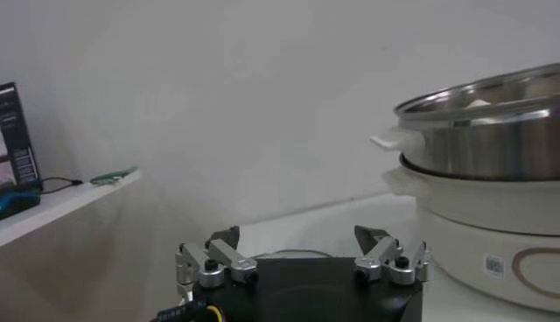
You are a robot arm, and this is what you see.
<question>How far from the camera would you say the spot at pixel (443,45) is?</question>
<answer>61.2cm</answer>
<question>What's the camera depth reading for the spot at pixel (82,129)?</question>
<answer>71.0cm</answer>
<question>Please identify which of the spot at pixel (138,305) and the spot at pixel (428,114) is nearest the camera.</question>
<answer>the spot at pixel (428,114)</answer>
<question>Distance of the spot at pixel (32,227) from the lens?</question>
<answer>37.7cm</answer>
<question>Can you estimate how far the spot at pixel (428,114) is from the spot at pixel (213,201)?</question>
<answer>56.3cm</answer>
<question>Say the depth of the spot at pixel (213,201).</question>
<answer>73.3cm</answer>
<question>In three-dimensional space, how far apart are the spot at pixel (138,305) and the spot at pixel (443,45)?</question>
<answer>102.8cm</answer>
